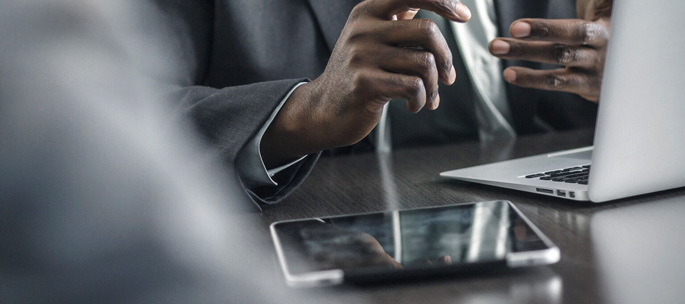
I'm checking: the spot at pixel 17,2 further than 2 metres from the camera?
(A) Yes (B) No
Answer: (B) No
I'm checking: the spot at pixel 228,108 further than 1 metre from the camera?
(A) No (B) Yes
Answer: (A) No
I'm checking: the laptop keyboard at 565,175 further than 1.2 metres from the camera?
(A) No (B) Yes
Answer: (A) No
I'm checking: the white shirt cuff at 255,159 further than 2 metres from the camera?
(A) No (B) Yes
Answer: (A) No
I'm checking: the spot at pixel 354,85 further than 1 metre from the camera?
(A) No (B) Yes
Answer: (A) No
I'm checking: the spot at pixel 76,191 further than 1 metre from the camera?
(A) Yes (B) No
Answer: (B) No
